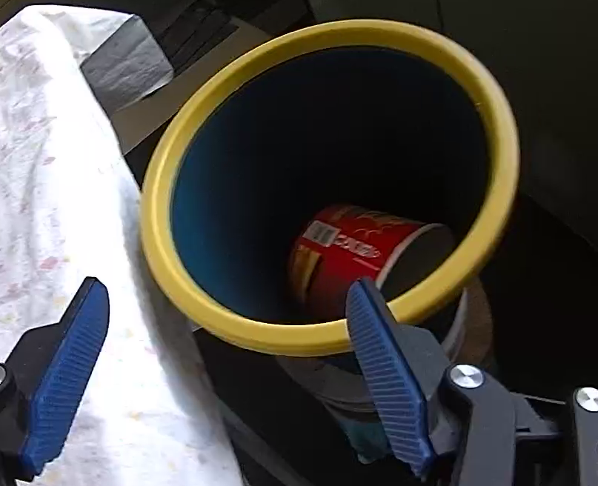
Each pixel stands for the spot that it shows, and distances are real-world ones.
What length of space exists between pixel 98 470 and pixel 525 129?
740 mm

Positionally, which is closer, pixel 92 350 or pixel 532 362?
pixel 92 350

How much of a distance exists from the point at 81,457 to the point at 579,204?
791 mm

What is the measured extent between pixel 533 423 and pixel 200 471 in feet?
0.481

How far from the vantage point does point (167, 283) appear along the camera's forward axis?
23.1cm

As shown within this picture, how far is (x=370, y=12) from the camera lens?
780 mm

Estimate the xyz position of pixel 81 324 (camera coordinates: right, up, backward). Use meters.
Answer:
(-0.048, -0.020, -0.094)

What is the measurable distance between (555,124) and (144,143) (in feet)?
3.806

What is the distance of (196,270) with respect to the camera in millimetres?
262

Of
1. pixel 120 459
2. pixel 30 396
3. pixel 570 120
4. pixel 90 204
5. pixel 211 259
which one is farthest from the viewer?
pixel 570 120

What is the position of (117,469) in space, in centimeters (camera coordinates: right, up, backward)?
(-6.8, -9.5, -15.8)

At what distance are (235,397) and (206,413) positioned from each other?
2.341 feet

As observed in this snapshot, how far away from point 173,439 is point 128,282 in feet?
0.289

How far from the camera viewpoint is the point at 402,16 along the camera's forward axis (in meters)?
0.710

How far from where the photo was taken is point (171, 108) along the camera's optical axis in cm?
138.0

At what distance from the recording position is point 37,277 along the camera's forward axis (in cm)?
22.0

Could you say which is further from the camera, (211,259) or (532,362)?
(532,362)

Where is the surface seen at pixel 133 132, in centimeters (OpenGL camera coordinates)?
(-53.7, 35.4, -138.4)

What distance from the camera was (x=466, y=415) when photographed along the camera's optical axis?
0.248ft

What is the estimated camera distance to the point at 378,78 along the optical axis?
32.6 cm

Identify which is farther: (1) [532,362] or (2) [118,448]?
(1) [532,362]

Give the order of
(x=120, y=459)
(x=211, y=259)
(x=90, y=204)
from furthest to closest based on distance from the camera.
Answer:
(x=211, y=259)
(x=90, y=204)
(x=120, y=459)

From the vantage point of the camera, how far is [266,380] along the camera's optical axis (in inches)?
34.48
